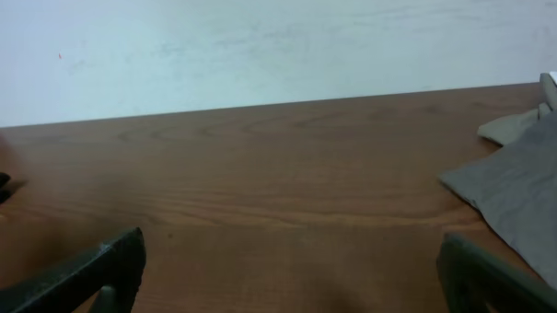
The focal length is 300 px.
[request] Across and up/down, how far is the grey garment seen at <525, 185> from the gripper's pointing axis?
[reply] right: 24.5 cm, down: 9.6 cm
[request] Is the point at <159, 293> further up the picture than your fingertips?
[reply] no
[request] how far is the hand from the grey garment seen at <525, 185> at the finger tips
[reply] 32.8 cm
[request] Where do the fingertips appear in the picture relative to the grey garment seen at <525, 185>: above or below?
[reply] below
